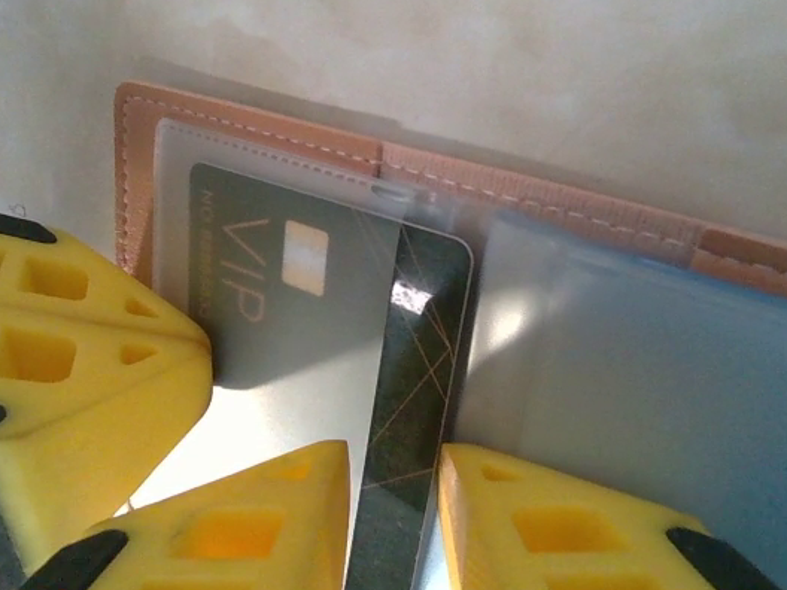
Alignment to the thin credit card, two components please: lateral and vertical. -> That's 1.2cm left and 2.3cm up.
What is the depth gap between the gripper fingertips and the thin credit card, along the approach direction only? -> Looks like 1.4cm.
